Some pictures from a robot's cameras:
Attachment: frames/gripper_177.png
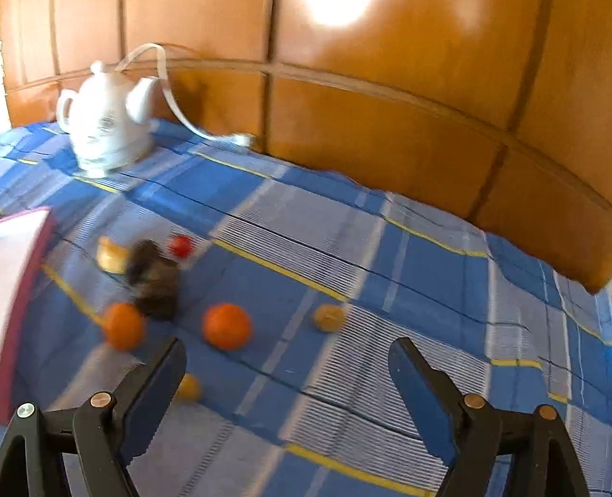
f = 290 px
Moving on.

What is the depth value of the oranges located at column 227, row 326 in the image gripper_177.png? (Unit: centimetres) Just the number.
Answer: 22.1
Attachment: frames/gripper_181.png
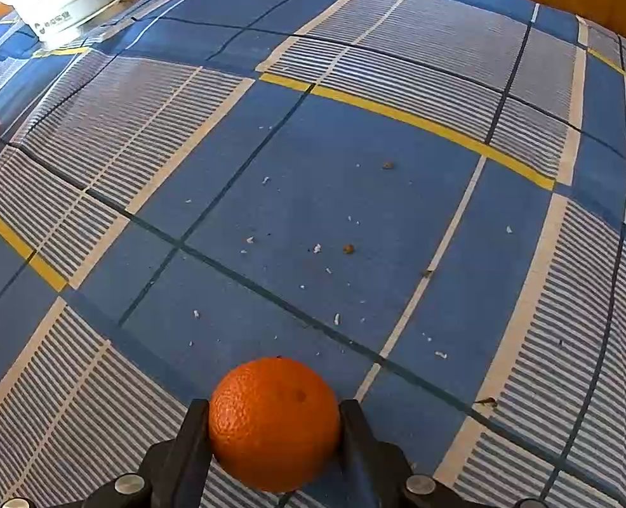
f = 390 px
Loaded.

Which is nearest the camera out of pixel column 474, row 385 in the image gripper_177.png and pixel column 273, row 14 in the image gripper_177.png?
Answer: pixel column 474, row 385 in the image gripper_177.png
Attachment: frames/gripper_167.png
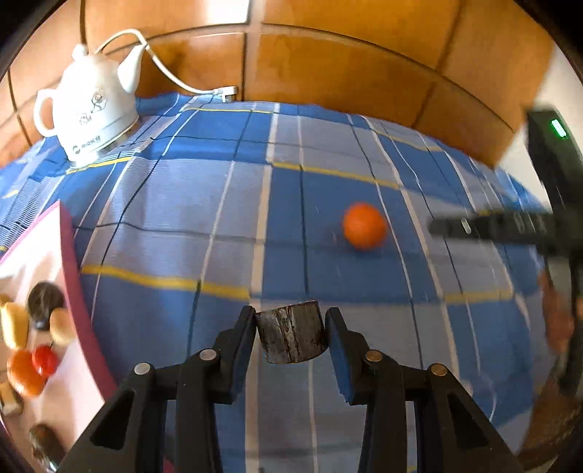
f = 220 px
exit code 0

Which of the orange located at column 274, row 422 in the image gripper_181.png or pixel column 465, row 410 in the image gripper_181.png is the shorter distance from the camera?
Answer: orange located at column 274, row 422 in the image gripper_181.png
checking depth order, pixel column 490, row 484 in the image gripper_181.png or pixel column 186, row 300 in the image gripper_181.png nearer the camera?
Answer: pixel column 490, row 484 in the image gripper_181.png
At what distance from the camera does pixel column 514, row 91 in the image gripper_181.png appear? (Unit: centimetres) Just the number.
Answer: 18.2
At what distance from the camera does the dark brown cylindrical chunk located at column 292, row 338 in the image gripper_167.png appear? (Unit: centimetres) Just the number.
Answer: 10.0
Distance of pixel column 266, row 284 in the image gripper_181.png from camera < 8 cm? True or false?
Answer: False
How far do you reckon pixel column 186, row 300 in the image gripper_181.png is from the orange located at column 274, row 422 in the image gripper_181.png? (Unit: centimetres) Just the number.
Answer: 7.2
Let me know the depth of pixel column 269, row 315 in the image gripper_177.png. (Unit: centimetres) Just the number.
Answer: 26.9
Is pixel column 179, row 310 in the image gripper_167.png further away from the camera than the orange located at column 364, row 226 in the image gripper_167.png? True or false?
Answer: False
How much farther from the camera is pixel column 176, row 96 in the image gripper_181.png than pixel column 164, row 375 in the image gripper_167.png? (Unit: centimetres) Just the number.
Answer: 14.6
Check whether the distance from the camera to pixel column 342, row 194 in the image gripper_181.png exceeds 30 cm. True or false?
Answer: False
